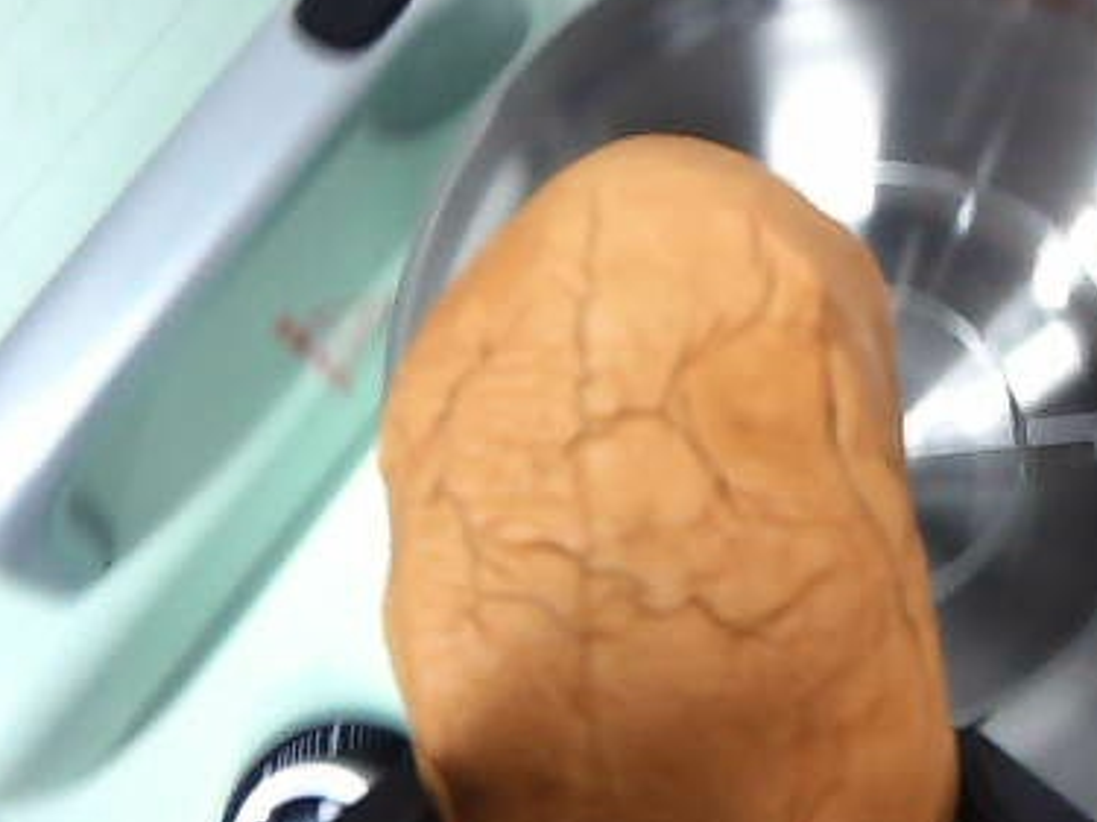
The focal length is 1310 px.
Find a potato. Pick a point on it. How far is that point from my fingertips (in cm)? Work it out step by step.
Where the fingertips would meet: at (706, 780), depth ≈ 12.3 cm
Potato: at (668, 662), depth ≈ 10.1 cm
Ahead = object depth − fingertip depth = 10.1 − 12.3 = -2.2 cm
Right of the fingertips ≈ -0.3 cm
Down from the fingertips ≈ -1.4 cm
Total distance = √(ahead² + right² + down²) = √((-2.2)² + (-0.3)² + (-1.4)²) = 2.6 cm
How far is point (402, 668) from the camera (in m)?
0.11
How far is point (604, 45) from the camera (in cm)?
20.7
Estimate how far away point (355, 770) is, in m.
0.26
